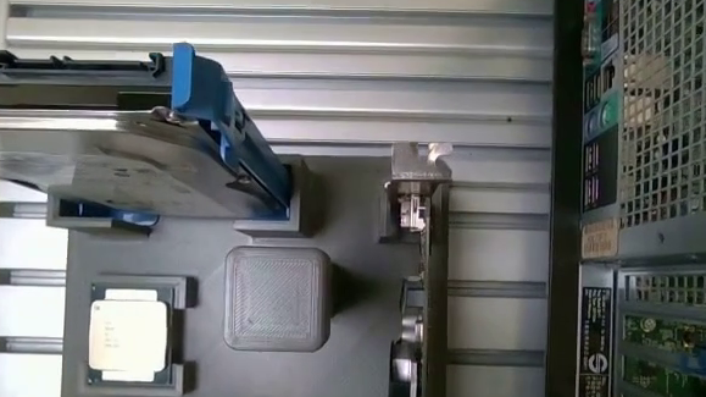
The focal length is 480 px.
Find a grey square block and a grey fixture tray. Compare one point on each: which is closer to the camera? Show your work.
Grey square block: at (277, 299), depth ≈ 12.9 cm
Grey fixture tray: at (359, 368), depth ≈ 26.6 cm
Depths: 12.9 < 26.6
Closer to the camera: grey square block
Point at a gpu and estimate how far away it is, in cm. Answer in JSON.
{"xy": [420, 357], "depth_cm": 19.6}
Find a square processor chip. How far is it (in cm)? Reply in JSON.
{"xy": [132, 335], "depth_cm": 25.3}
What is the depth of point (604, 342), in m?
0.25
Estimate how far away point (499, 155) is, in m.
0.28
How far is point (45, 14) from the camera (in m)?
0.29
